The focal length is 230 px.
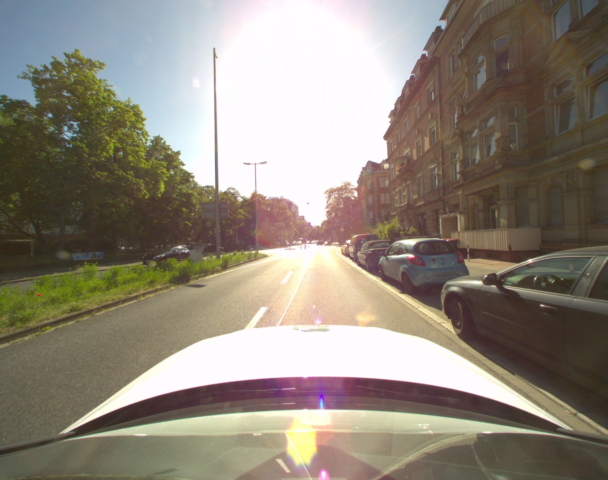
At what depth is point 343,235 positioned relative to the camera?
6364 centimetres

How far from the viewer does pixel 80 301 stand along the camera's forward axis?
5.26 metres

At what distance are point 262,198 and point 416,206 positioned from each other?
47.5 meters

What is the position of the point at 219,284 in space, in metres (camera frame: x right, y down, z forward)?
(-3.18, 1.61, 8.17)

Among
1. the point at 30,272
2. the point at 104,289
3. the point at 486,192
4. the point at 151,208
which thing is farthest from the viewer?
the point at 151,208

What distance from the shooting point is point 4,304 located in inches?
187

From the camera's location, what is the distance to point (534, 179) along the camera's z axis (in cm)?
1042

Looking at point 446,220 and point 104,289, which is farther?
point 446,220

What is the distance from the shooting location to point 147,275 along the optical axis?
7.82 meters

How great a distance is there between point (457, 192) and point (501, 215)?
565 cm

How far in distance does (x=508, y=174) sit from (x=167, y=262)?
1707 centimetres

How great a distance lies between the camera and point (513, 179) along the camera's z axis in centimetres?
1057

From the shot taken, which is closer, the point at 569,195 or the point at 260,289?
the point at 260,289

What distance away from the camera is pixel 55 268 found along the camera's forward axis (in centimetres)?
1726

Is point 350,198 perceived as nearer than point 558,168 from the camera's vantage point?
No

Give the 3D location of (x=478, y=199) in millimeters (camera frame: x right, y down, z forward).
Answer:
(10675, -2401, 14227)

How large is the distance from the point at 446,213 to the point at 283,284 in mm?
15364

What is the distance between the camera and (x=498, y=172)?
1073 cm

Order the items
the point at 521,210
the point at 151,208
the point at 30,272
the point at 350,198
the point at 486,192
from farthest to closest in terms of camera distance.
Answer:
the point at 350,198, the point at 151,208, the point at 30,272, the point at 486,192, the point at 521,210

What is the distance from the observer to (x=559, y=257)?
7.54 feet

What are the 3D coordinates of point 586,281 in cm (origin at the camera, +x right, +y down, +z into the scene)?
(245, 37, 201)

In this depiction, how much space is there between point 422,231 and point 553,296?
21.6m

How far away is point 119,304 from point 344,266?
9914 millimetres
